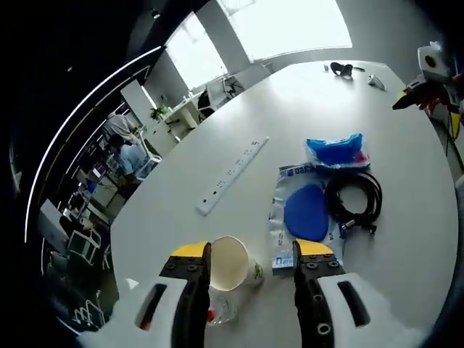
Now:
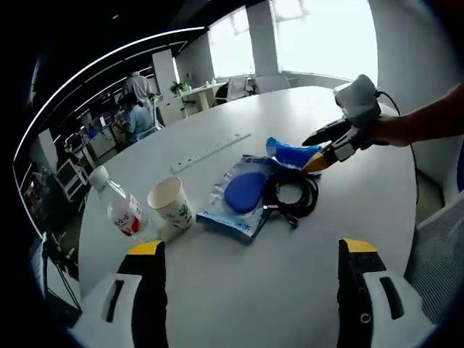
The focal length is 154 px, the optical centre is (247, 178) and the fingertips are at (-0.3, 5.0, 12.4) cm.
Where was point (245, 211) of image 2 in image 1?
[320, 238]
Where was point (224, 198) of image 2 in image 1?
[288, 231]
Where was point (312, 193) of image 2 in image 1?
[376, 189]
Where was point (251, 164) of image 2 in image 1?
[294, 176]
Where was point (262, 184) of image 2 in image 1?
[321, 198]
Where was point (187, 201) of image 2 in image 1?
[251, 255]
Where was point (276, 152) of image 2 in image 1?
[317, 154]
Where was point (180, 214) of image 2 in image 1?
[254, 277]
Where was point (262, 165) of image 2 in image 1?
[308, 174]
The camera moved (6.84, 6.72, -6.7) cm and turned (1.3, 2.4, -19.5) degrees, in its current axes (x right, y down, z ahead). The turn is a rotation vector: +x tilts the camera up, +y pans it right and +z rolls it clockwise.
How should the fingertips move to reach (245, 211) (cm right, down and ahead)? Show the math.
Match in image 1: (320, 238)
Lens distortion: too large to triangulate
Estimated depth: about 26.8 cm
Right of the camera = (x - centre x) * depth / focal length = (245 - 247) * 26.8 / 154 = -0.3 cm
Down from the camera = (y - centre y) * depth / focal length = (211 - 178) * 26.8 / 154 = 5.7 cm
Offset = (right, down, depth) - fingertips = (-0.3, 5.7, 26.8) - (-0.3, 5.0, 12.4) = (0.0, 0.7, 14.4) cm
Between the fingers? no
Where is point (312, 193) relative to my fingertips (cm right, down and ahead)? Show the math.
Match in image 1: (376, 189)
Lens distortion: too large to triangulate
Estimated depth: about 27.5 cm
Right of the camera: about 12.6 cm
Down from the camera: about 2.8 cm
Offset = (right, down, depth) - fingertips = (12.6, 2.8, 27.5) - (-0.3, 5.0, 12.4) = (12.9, -2.2, 15.1) cm
Between the fingers? no
